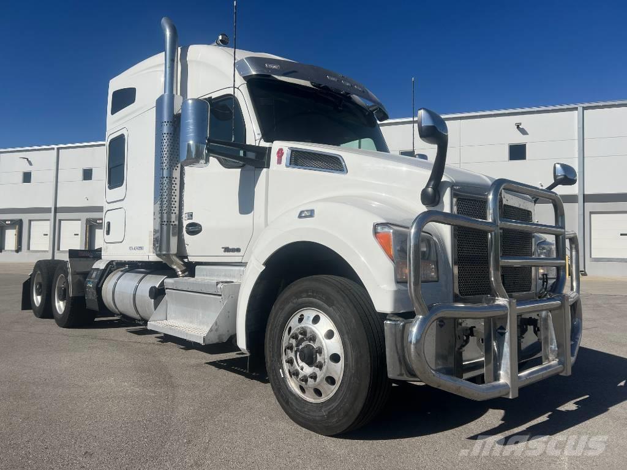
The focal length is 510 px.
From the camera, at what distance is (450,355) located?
3045 mm

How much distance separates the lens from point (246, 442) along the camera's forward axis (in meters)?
3.22

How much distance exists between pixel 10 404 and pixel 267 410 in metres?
1.97

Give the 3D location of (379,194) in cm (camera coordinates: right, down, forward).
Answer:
(47, -29, 370)

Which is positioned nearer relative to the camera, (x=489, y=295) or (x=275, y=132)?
(x=489, y=295)

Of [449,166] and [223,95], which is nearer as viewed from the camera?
[449,166]

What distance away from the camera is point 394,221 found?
10.4 ft

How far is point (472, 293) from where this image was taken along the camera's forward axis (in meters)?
3.42

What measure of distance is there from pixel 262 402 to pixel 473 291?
5.99 ft

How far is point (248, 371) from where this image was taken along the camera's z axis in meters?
4.44

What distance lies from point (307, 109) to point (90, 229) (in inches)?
1193

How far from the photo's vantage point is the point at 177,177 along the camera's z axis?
548 centimetres

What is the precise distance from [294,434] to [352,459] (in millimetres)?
514

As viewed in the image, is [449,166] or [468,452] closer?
[468,452]

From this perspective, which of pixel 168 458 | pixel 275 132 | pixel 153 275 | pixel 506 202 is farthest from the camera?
pixel 153 275

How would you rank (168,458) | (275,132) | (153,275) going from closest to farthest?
(168,458) → (275,132) → (153,275)

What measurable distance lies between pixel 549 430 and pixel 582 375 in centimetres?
185

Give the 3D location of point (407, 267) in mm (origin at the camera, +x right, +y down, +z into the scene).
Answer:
(529, 181, 2895)

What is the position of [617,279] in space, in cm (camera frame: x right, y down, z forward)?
(1269, 185, 2147)

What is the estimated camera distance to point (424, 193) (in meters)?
3.38

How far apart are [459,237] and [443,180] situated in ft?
1.32

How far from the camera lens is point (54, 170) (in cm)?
3297

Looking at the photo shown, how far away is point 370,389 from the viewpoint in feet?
9.96
